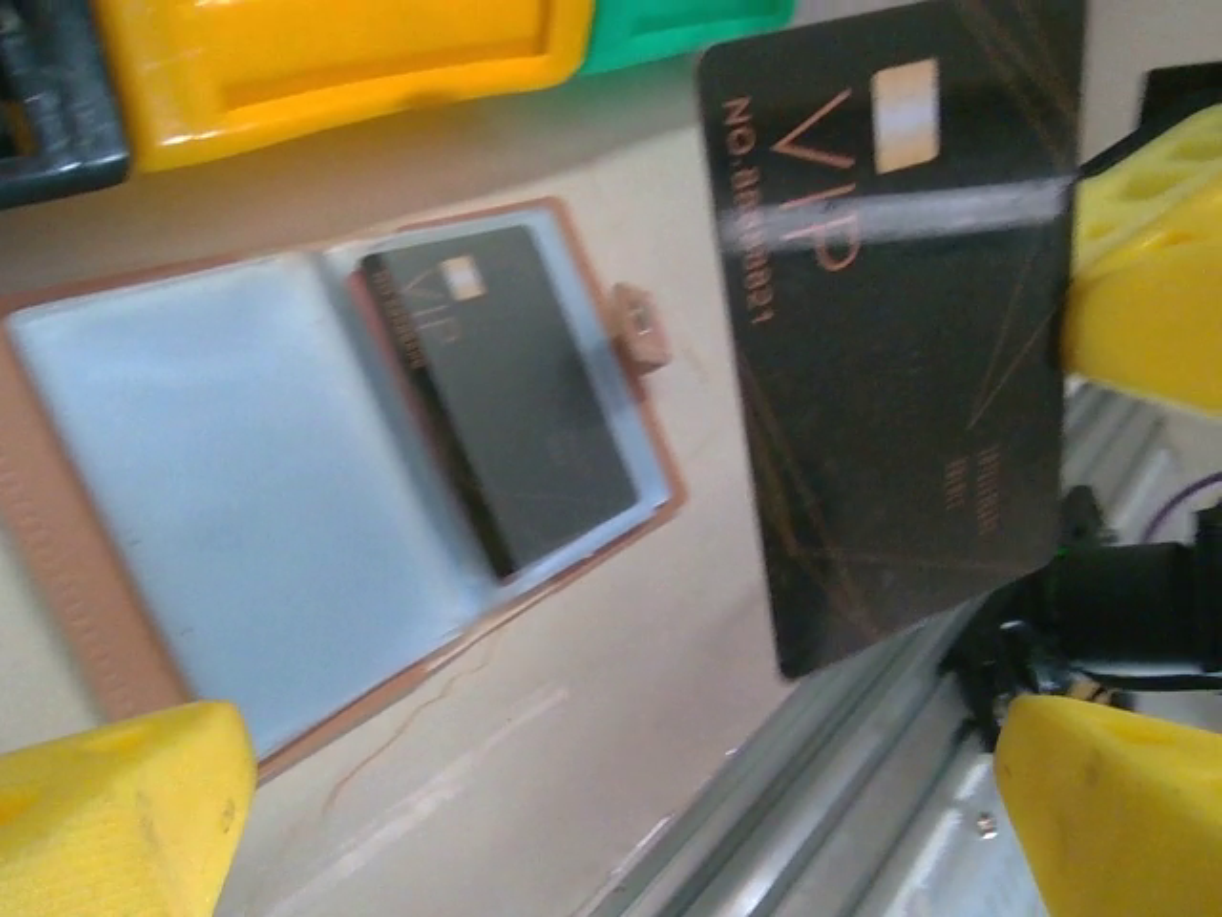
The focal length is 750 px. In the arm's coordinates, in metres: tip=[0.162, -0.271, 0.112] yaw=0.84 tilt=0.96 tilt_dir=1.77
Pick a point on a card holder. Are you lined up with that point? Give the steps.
Card holder: pixel (115, 652)
Spot straight below the gripper: (351, 710)
Gap right in the image ≈ -0.045 m
Gap up in the image ≈ 0.012 m
Image right, in the arm's axes = (cos(yaw), sin(yaw)) = (cos(0.84), sin(0.84)) = (0.667, 0.745)
Image up, in the arm's axes = (-sin(yaw), cos(yaw)) = (-0.745, 0.667)
Move = gap right × image right + gap up × image up = -0.045 × (0.667, 0.745) + 0.012 × (-0.745, 0.667) = (-0.039, -0.026) m
New position = tip + move = (0.162, -0.271) + (-0.039, -0.026) = (0.123, -0.297) m
Distance to move = √((-0.039)² + (-0.026)²) = 0.047 m
Lined up (within 0.02 m)? 0.047 ≥ 0.02, so no
